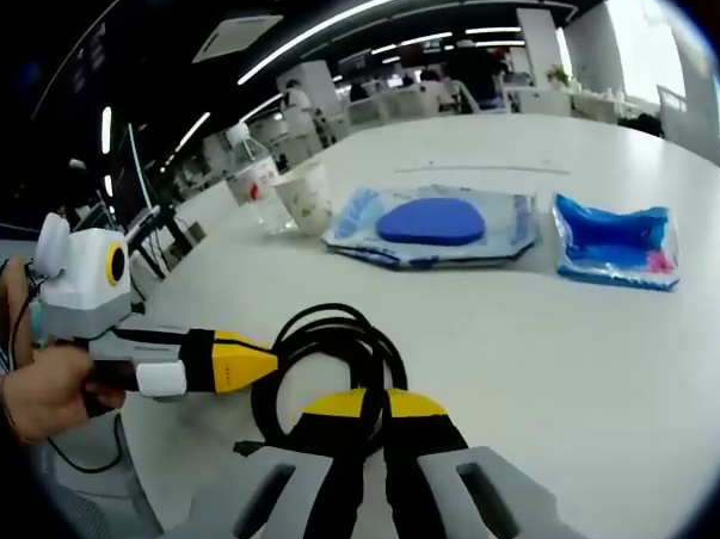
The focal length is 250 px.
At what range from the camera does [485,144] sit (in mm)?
410

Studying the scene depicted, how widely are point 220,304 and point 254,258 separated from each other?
89mm

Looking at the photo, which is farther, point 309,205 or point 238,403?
point 309,205

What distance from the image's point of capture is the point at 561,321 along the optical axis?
121mm

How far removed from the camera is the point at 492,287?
16.4 centimetres

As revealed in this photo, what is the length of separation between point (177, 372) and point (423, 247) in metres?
0.210

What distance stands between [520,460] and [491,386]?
4.7 cm

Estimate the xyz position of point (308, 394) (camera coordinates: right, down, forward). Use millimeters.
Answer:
(-34, 82, 150)

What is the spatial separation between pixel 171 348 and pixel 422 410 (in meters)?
0.144

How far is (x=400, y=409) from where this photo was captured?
81 mm

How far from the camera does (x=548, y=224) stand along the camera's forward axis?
190 mm

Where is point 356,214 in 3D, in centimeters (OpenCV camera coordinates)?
(-0.4, -6.4, 28.6)

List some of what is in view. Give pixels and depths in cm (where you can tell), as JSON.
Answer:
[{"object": "cable", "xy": [330, 340]}, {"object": "bottle", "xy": [256, 179], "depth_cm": 31.2}, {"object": "table", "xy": [592, 370]}]

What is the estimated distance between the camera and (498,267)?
17.6cm

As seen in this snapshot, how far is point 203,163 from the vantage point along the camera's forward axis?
4.422 meters

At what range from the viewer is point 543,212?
0.673 ft

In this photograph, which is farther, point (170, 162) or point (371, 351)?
point (170, 162)

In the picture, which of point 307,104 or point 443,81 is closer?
point 443,81
